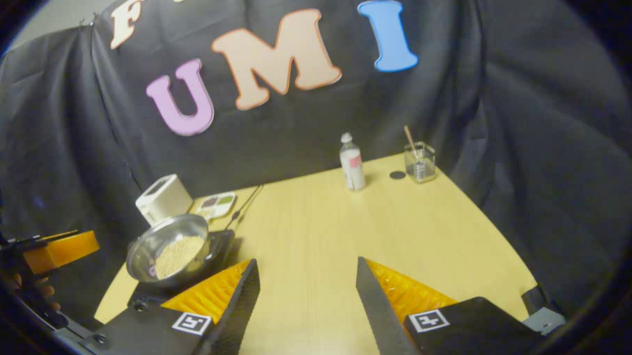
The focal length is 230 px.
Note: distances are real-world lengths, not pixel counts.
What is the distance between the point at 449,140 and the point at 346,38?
596mm

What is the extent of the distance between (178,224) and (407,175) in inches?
28.48

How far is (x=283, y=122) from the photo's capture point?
0.719 metres

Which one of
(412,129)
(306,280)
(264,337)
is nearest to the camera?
(264,337)

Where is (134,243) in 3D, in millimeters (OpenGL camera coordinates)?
(-516, -219, -453)

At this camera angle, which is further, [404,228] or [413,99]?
[413,99]

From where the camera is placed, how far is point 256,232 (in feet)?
1.947

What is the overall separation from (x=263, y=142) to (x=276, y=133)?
0.202 feet

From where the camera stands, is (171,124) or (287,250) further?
(171,124)

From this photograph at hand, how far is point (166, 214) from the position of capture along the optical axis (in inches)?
25.79

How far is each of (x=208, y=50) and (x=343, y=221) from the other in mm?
729

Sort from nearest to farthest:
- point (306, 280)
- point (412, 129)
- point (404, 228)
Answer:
1. point (306, 280)
2. point (404, 228)
3. point (412, 129)

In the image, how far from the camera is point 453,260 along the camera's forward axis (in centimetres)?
36.9

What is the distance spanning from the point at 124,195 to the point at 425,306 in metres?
1.157

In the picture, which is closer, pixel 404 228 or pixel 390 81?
pixel 404 228

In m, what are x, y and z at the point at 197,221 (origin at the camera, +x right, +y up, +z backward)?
(-0.318, -0.135, -0.529)

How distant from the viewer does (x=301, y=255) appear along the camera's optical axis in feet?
1.607

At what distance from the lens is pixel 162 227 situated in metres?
0.532

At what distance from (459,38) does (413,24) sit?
19.1 centimetres

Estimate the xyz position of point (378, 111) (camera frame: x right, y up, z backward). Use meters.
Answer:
(0.217, 0.254, -0.711)

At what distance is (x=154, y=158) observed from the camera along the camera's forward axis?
749 mm

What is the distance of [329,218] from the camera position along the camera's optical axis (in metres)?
0.591

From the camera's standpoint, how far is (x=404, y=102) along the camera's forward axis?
0.688 meters
